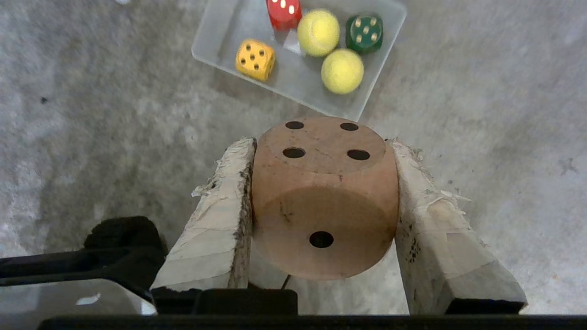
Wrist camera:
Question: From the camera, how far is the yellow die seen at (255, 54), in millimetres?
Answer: 439

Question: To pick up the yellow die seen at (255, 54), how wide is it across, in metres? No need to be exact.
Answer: 0.06

